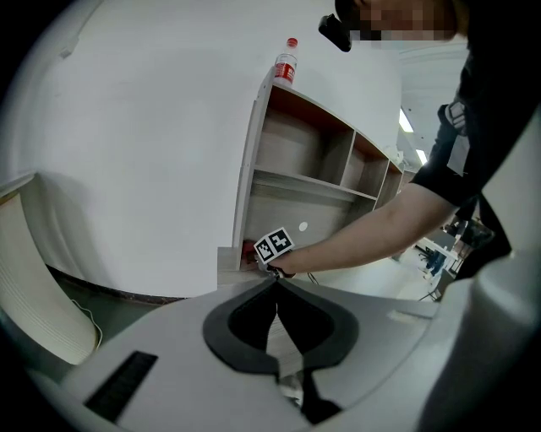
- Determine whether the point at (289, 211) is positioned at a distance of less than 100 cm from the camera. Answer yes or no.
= Yes.
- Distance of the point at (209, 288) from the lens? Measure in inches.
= 22.6
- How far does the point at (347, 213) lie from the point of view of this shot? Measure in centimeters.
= 68.9
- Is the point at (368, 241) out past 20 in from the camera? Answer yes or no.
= No.
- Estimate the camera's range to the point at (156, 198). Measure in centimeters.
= 34.9
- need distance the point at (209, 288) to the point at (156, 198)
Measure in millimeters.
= 503
